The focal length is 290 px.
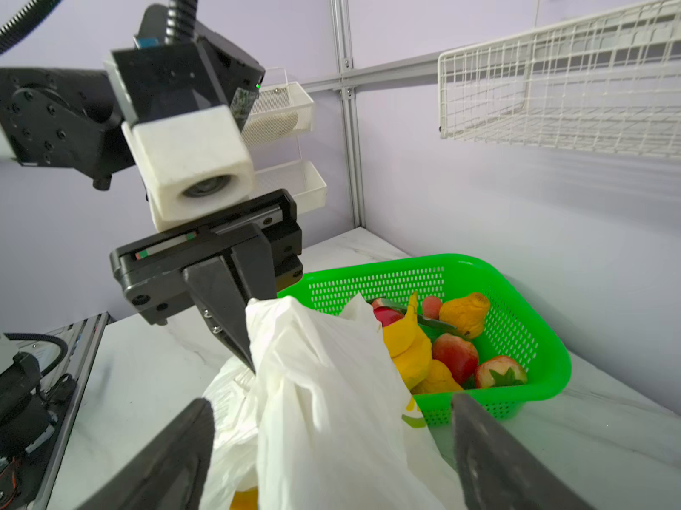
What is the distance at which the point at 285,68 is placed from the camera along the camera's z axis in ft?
2.197

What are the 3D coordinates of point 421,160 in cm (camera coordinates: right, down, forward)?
(17.3, -19.3, 62.2)

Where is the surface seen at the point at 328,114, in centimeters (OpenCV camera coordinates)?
(-3.4, -35.6, 76.1)

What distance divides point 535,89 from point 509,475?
1.452 ft

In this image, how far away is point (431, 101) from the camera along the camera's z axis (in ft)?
1.806

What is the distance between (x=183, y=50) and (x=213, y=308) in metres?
0.100

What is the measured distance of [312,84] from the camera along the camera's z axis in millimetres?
704

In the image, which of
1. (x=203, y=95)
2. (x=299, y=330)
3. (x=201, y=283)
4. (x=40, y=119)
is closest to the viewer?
(x=203, y=95)

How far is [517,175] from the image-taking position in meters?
0.453

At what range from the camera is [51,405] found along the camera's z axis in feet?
1.494

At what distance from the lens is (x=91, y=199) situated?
0.596m

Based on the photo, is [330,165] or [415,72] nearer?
[415,72]

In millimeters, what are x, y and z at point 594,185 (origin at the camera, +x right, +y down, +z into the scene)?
(319, -83, 374)

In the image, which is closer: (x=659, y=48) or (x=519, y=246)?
(x=659, y=48)

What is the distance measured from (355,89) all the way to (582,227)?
1.913 feet

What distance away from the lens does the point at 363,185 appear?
0.857 metres

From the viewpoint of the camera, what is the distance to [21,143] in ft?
0.588

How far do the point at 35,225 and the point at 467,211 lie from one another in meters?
0.876

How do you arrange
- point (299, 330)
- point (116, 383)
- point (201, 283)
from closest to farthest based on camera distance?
point (299, 330), point (201, 283), point (116, 383)

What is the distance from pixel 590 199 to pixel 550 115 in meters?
0.119

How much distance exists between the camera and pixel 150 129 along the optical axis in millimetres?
79

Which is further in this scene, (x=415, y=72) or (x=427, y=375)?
(x=415, y=72)

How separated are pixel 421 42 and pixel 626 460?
62.4cm
